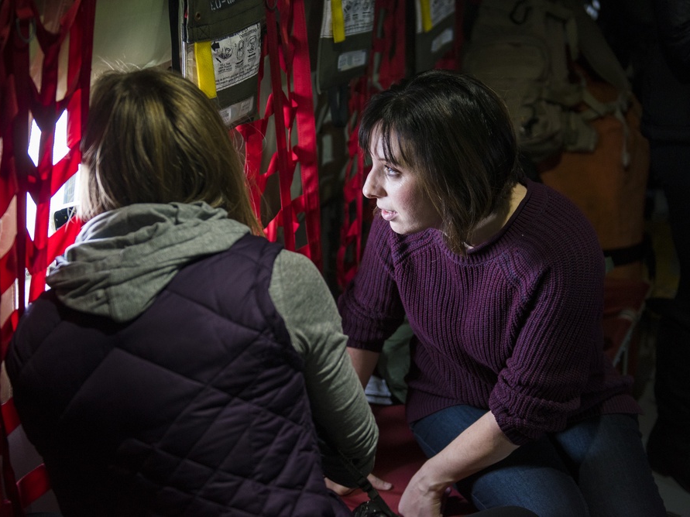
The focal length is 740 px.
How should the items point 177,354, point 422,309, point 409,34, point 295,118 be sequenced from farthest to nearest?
1. point 409,34
2. point 295,118
3. point 422,309
4. point 177,354

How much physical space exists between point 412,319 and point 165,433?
693 millimetres

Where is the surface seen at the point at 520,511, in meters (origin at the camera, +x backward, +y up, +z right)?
(-1.18, -0.40, 0.28)

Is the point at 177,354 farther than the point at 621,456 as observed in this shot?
No

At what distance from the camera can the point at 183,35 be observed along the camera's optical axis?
4.11ft

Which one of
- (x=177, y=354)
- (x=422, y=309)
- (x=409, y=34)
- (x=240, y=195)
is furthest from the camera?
(x=409, y=34)

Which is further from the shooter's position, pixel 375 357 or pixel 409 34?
pixel 409 34

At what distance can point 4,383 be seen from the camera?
116 centimetres

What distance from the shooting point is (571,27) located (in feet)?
7.76

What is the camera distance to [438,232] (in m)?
1.37

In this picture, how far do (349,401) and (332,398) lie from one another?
0.03 metres

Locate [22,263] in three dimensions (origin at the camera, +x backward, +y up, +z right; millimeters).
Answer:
(-1083, -7, -473)

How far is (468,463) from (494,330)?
0.24 meters

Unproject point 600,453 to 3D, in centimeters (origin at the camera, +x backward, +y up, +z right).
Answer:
(-140, -37, 49)

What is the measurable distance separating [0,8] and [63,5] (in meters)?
0.12

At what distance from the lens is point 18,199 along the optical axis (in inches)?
41.9

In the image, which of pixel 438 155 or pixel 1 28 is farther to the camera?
pixel 438 155

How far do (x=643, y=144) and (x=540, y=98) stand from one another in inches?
16.1

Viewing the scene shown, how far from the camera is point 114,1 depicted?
1.22 metres

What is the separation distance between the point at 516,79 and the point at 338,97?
67cm

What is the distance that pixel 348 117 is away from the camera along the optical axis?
1.93 meters

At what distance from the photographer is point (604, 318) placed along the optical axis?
2188mm

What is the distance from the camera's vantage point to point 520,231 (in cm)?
130
